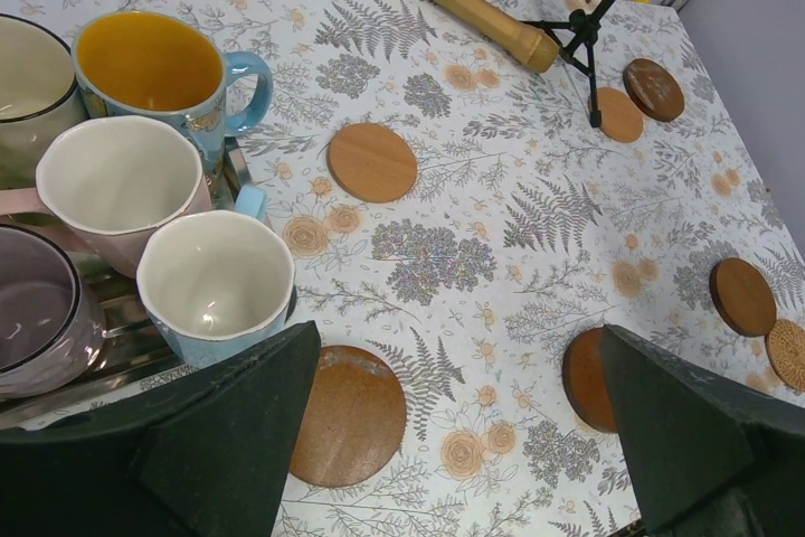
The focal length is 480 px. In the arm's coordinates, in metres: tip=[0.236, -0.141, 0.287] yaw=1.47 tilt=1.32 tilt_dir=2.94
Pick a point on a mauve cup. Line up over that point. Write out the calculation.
Mauve cup: at (45, 312)
Spot straight below the gripper: (323, 428)
Gap right in the image: about -0.200 m
Gap up in the image: about 0.066 m
Image right, in the arm's axes = (cos(yaw), sin(yaw)) = (cos(1.47), sin(1.47)) = (0.101, 0.995)
Image up, in the arm's axes = (-sin(yaw), cos(yaw)) = (-0.995, 0.101)
Move = gap right * image right + gap up * image up = -0.200 * (0.101, 0.995) + 0.066 * (-0.995, 0.101) = (-0.086, -0.192) m
Goal = tip + move = (0.236, -0.141) + (-0.086, -0.192) = (0.150, -0.333) m
Distance to move = sqrt((-0.086)^2 + (-0.192)^2) = 0.210 m
Already lined up (within 0.02 m)? 0.210 >= 0.02, so no
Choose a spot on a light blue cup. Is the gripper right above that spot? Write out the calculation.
Light blue cup: at (153, 69)
Spot straight below the gripper: (323, 428)
Gap right in the image: about -0.163 m
Gap up in the image: about 0.235 m
Image right, in the arm's axes = (cos(yaw), sin(yaw)) = (cos(1.47), sin(1.47)) = (0.101, 0.995)
Image up, in the arm's axes = (-sin(yaw), cos(yaw)) = (-0.995, 0.101)
Move = gap right * image right + gap up * image up = -0.163 * (0.101, 0.995) + 0.235 * (-0.995, 0.101) = (-0.250, -0.138) m
Goal = tip + move = (0.236, -0.141) + (-0.250, -0.138) = (-0.014, -0.279) m
Distance to move = sqrt((-0.250)^2 + (-0.138)^2) = 0.286 m
Lined up (within 0.02 m)? 0.286 >= 0.02, so no
